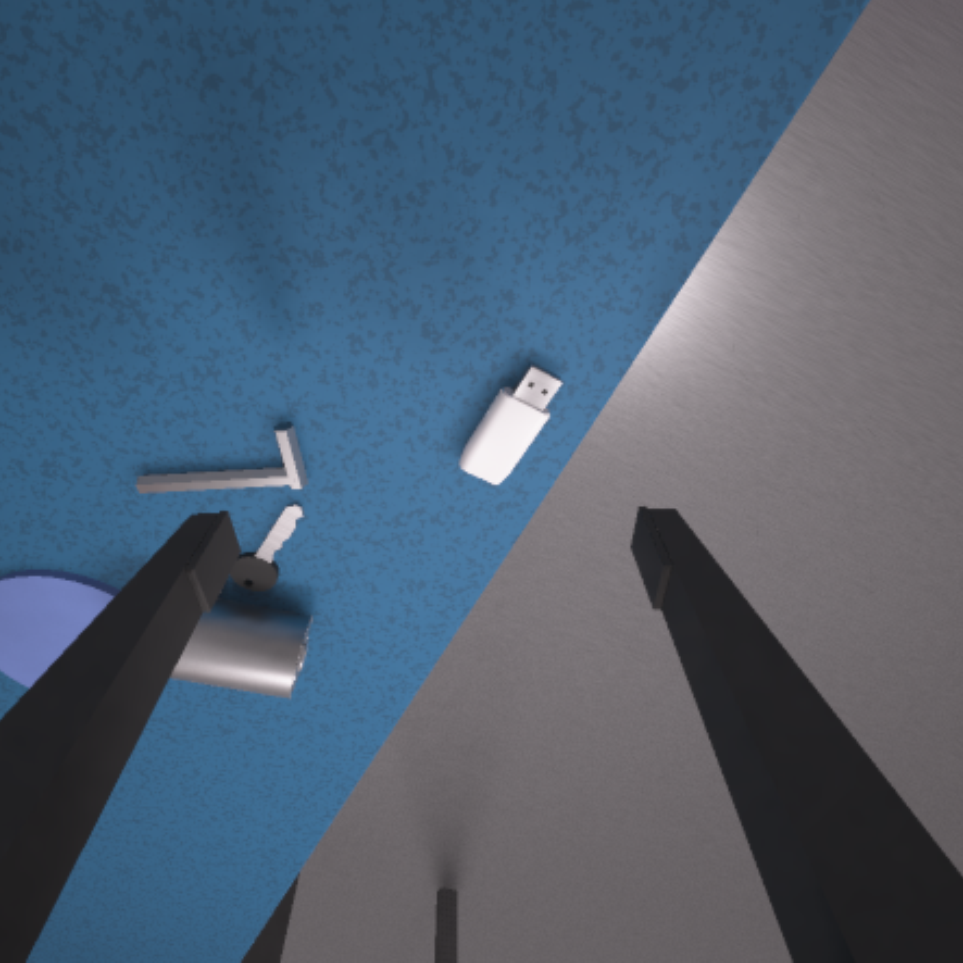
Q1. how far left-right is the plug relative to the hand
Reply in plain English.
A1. Probably 2.3 centimeters right.

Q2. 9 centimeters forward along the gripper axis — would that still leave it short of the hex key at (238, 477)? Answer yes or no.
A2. no

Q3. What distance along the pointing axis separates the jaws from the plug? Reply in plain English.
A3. Around 5.4 centimeters forward.

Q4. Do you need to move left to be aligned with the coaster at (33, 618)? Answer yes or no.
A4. yes

